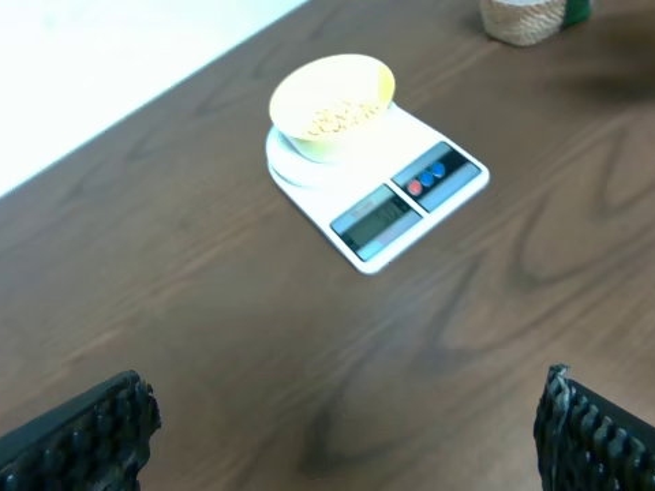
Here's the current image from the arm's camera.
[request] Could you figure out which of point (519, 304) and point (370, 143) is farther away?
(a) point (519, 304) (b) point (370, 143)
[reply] (b)
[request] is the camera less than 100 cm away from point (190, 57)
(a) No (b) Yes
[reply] (b)
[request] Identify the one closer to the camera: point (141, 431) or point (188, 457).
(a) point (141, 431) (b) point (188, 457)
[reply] (a)
